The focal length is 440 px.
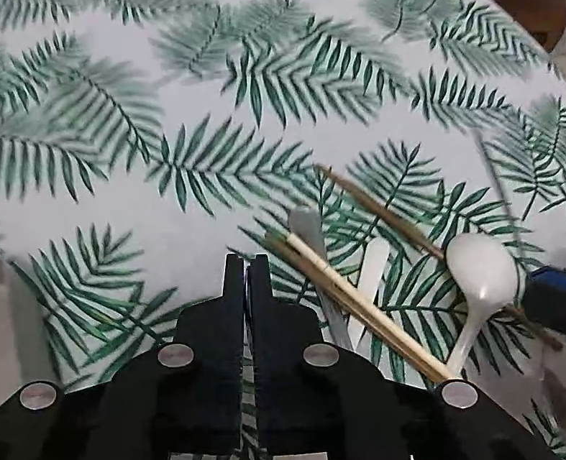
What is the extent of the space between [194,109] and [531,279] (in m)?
0.246

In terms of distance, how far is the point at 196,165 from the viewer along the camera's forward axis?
0.929 ft

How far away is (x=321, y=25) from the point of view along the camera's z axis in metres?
0.379

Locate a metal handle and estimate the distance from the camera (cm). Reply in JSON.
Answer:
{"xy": [310, 238], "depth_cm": 26.3}

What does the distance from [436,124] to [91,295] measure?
0.909 feet

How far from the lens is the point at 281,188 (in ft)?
0.924

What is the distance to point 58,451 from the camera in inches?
2.48

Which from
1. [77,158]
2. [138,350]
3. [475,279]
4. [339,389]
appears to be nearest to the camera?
[339,389]

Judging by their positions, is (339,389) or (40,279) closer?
(339,389)

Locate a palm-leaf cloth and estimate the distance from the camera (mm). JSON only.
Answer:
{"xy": [105, 72], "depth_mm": 315}

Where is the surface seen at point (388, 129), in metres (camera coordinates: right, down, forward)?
(0.080, -0.074, 0.321)

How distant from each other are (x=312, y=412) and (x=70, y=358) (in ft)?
0.599

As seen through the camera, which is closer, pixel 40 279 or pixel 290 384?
pixel 290 384

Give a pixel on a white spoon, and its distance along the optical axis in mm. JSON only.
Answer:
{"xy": [482, 270], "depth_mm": 247}

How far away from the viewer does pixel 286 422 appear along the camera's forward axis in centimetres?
7.3

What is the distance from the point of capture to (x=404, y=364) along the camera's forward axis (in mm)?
234

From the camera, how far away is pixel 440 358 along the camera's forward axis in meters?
0.238

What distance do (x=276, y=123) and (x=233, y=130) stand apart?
31mm

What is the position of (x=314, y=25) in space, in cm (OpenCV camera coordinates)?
(3.2, -18.8, 37.8)

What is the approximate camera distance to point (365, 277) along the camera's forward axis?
250 mm
